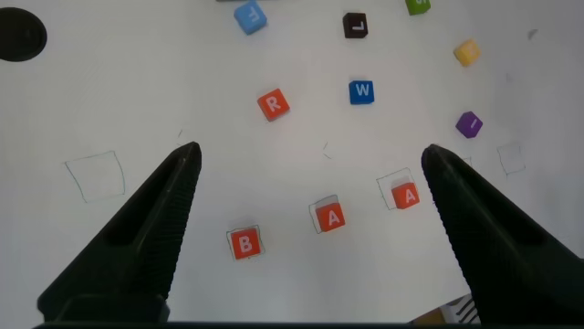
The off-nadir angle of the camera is 17°.
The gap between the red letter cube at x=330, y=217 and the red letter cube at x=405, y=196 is 85 mm.
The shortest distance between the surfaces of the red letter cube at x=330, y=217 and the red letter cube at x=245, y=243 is 77 mm.
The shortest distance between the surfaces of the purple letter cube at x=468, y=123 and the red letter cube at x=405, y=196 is 127 mm.
